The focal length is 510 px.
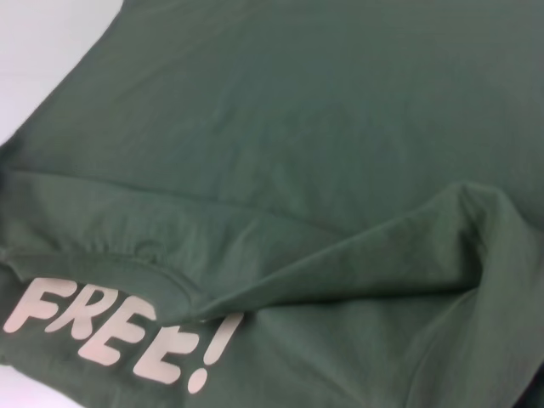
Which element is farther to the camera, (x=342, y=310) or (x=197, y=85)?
(x=197, y=85)

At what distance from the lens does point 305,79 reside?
0.429 meters

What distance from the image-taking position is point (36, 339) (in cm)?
35.9

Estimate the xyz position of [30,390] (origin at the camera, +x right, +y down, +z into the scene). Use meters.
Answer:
(-0.160, 0.120, 0.337)

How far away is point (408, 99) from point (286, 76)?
11.6cm

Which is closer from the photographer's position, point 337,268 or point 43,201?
point 337,268

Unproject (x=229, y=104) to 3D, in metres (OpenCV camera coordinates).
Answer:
(-0.041, -0.088, 0.447)

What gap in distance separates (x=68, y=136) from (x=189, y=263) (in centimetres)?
23.9

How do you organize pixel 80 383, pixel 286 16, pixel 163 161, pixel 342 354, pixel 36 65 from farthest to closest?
pixel 36 65 > pixel 286 16 > pixel 163 161 > pixel 80 383 > pixel 342 354

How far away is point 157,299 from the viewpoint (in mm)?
342

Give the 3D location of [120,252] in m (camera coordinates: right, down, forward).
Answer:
(-0.116, 0.034, 0.382)

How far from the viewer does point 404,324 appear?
0.919ft

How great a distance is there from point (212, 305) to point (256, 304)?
2.8cm

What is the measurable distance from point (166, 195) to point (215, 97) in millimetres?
109

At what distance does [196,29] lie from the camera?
0.546 m

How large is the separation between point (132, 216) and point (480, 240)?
0.254 m

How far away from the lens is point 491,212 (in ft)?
0.955

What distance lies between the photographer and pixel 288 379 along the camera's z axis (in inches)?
11.02

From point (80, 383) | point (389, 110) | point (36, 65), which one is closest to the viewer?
point (80, 383)

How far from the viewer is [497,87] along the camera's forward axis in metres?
0.347

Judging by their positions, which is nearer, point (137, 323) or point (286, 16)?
point (137, 323)

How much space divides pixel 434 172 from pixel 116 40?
42.9 centimetres

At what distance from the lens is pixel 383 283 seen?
294 mm
